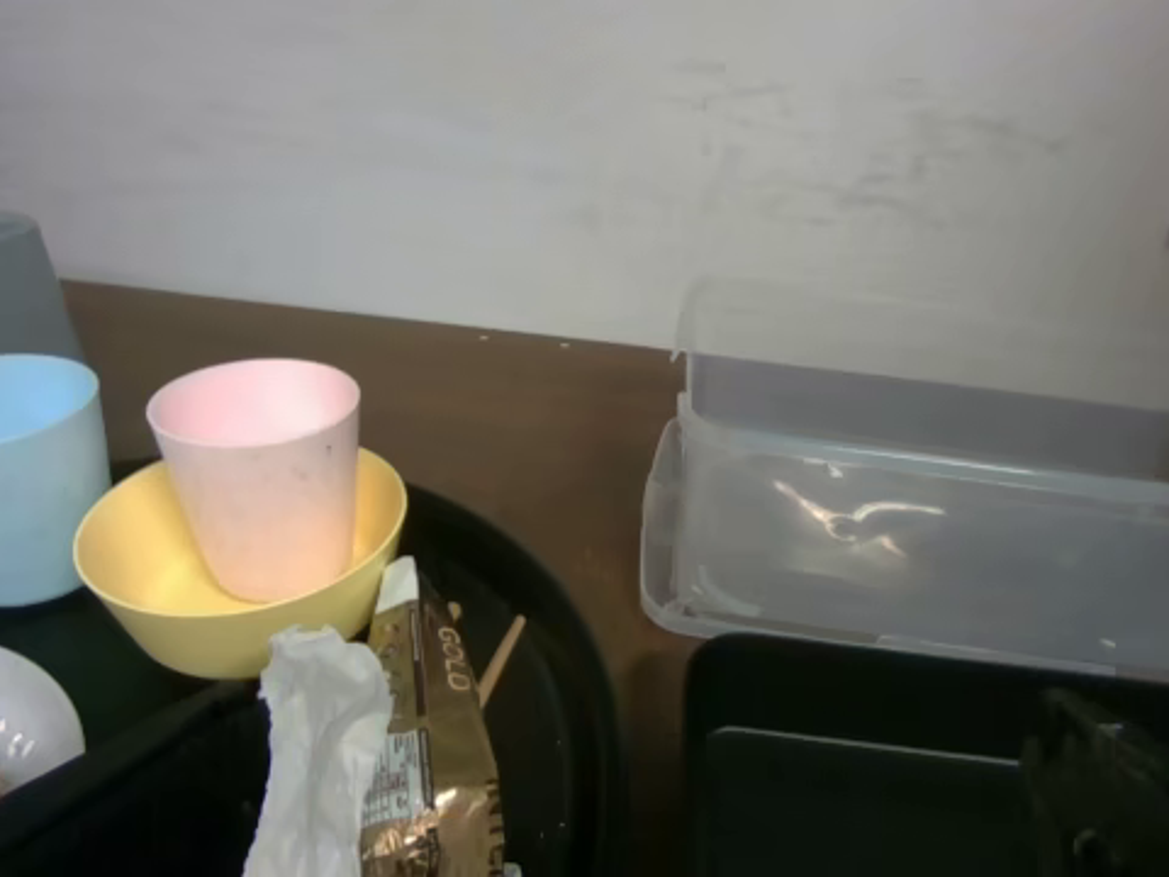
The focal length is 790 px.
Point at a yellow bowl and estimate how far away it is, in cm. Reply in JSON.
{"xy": [200, 629], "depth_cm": 26.4}
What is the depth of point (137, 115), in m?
0.58
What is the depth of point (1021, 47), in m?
0.51
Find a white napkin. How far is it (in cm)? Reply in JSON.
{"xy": [325, 695], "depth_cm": 21.9}
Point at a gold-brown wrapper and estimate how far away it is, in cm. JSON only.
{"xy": [434, 800], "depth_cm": 22.3}
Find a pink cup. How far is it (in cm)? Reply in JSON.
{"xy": [254, 415], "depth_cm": 33.2}
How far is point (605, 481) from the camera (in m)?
0.46
